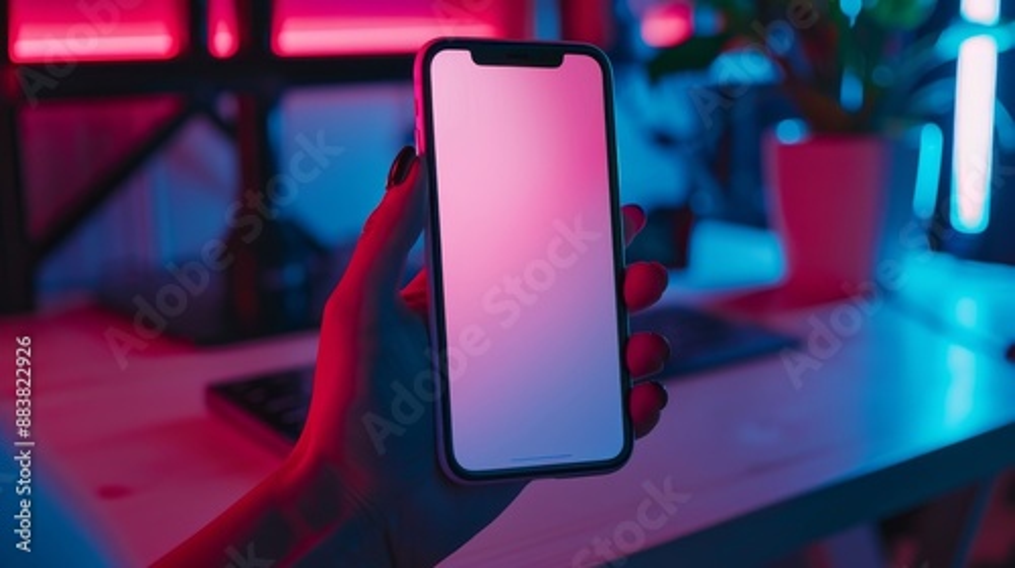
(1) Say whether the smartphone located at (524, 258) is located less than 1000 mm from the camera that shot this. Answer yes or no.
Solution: yes
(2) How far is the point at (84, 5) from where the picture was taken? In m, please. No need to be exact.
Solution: 0.77 m
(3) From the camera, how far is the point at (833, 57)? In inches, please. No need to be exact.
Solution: 32 in
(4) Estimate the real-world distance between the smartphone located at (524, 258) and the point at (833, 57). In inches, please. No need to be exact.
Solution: 13 in
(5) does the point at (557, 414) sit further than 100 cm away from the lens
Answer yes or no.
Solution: no
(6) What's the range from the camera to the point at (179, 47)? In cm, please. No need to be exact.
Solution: 76 cm
